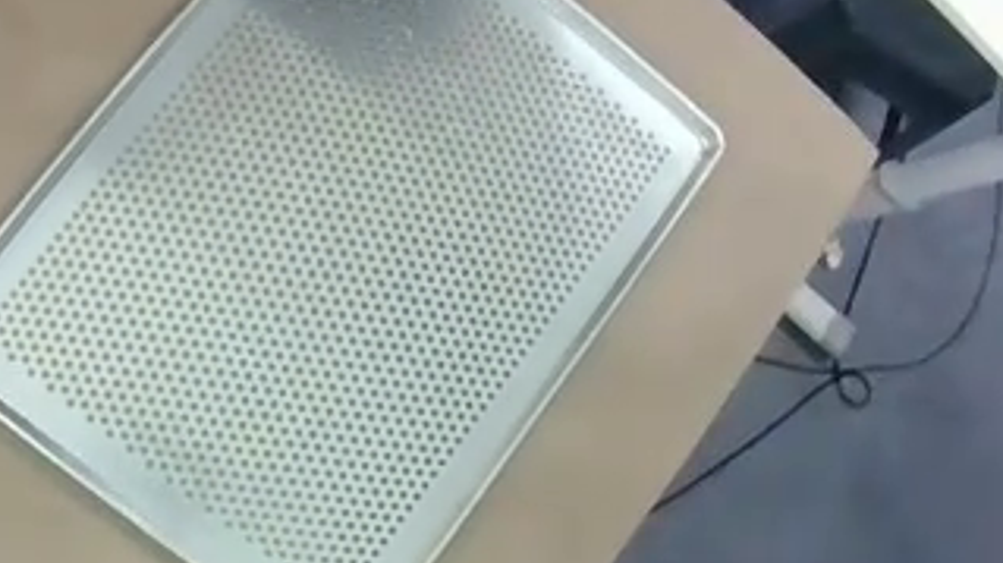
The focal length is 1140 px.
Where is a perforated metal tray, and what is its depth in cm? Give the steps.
Pixel: (284, 309)
Edges: (123, 81), (539, 407)
Span in pixels = √((539 − 123)² + (407 − 81)²) = 529 px
True span ≈ 30.7 cm
Distance from the camera = focal length × true span / span in pixels = 1140 × 30.7 / 529 = 66.2 cm
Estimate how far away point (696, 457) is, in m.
1.640
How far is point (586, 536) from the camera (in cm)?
67.1
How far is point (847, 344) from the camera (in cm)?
165.9
